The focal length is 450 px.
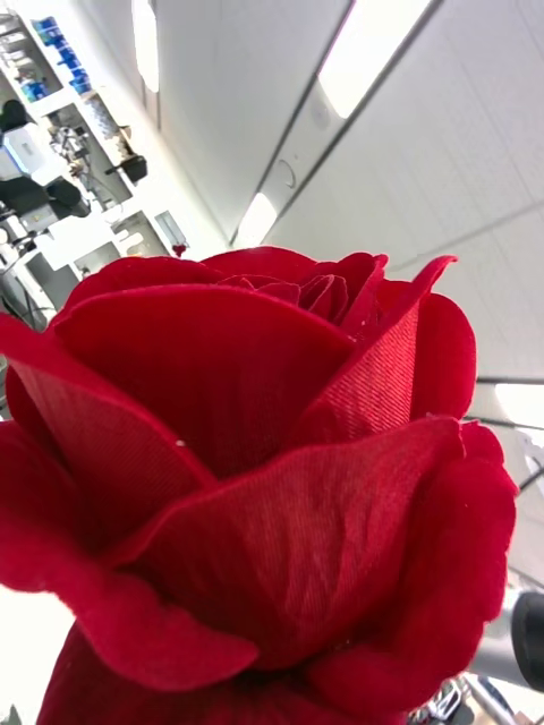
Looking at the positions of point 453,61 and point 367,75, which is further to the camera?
point 367,75

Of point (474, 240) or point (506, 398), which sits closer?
point (474, 240)

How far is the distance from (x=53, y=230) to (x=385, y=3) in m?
2.098

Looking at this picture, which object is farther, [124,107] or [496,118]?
[124,107]

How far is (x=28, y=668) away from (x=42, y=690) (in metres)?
0.034

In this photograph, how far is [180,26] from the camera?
3773mm

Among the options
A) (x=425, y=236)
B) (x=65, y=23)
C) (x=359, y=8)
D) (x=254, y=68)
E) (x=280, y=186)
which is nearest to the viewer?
(x=359, y=8)

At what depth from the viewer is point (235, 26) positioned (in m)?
3.144

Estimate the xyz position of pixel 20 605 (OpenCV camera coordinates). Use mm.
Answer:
(-343, 335, 606)

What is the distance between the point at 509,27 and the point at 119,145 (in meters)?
4.956

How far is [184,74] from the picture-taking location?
4.204 m

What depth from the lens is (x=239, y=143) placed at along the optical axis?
405.0 centimetres

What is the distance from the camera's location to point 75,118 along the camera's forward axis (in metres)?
5.319

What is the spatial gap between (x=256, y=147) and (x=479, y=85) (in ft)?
7.592

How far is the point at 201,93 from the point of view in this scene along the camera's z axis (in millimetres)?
4136

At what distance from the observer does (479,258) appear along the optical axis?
242.1 cm

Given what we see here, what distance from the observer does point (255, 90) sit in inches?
132.62

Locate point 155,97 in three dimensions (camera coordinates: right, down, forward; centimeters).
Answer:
(-131.9, -308.1, 511.1)

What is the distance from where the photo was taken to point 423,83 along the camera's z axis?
6.843 feet

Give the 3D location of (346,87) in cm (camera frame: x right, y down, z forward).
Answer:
(43.4, -156.0, 249.2)

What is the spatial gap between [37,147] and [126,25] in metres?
4.108

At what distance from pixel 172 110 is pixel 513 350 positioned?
4.373 meters

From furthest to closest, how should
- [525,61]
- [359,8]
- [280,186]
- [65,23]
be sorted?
1. [65,23]
2. [280,186]
3. [359,8]
4. [525,61]
